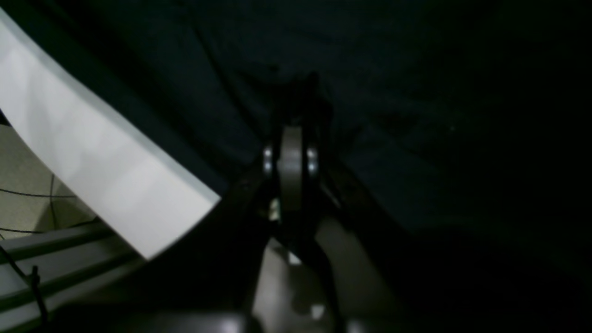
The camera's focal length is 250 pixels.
Q: distance from camera to the surface at [146, 177]? No need to be exact. Reply in plain English.
A: In camera coordinates, the surface at [146, 177] has a depth of 16 cm.
Q: The surface at [146, 177] to the surface at [82, 183], how far? No need to be exact. Reply in plain English.
A: Measured point to point, the surface at [146, 177] and the surface at [82, 183] are 5 cm apart.
Q: What's the distance from my viewpoint to the surface at [129, 174]? No need to be exact. Reply in plain English.
A: The camera is separated from the surface at [129, 174] by 16 cm.
Q: Say the depth of the surface at [39, 107]. No need to be exact. Reply in plain English.
A: Along the camera's viewing axis, the surface at [39, 107] is 17 cm out.
Q: Checking: how far is the surface at [82, 183] from my camera right now? No need to be exact. Reply in plain English.
A: In this image, the depth of the surface at [82, 183] is roughly 17 cm.
Q: Give me the direct distance from the surface at [125, 205] to the surface at [129, 174]. No need to be exact. Reply in plain English.
A: As the crow flies, the surface at [125, 205] to the surface at [129, 174] is 2 cm.
Q: Find the depth of the surface at [112, 148]. No need to be exact. Reply in plain English.
A: The surface at [112, 148] has a depth from the camera of 17 cm.
Q: Does the surface at [91, 137] sit beyond the 7.1 cm mark from the camera?
A: Yep.
